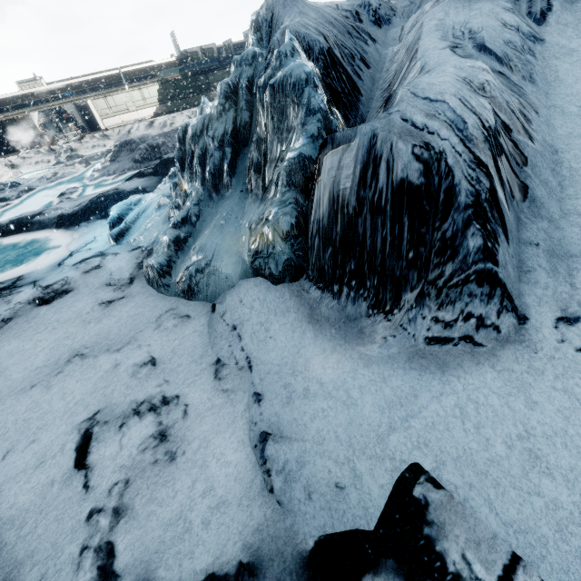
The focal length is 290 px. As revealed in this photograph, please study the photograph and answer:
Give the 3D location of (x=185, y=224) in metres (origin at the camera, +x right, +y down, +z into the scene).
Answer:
(-2.60, -1.63, 7.20)

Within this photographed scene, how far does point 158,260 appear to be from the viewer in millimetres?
7105

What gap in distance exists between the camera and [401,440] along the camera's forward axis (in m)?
3.21

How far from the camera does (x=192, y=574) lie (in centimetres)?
302

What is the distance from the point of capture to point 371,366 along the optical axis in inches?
157

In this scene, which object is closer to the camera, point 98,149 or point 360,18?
point 360,18

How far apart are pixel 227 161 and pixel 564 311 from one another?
264 inches

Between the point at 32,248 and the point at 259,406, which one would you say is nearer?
the point at 259,406

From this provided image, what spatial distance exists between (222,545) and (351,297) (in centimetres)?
347

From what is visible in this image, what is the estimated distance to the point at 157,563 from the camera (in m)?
3.15

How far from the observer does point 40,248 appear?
12.1 metres

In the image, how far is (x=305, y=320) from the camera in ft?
16.9

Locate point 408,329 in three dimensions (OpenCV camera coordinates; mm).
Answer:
(1597, 536, 3945)

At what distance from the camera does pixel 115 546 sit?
3312 millimetres

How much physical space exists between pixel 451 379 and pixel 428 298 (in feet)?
3.29

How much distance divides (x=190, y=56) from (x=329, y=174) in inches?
1531

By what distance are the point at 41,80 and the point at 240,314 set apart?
4296cm

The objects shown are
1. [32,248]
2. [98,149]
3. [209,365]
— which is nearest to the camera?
[209,365]

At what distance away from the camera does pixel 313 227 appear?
4926 mm

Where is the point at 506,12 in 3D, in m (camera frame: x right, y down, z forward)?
(3.87, -5.00, 5.22)

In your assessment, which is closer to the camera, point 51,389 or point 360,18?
point 51,389

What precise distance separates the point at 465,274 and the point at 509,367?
109 centimetres

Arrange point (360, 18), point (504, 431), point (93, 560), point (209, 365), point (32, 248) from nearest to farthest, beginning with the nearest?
1. point (504, 431)
2. point (93, 560)
3. point (209, 365)
4. point (360, 18)
5. point (32, 248)
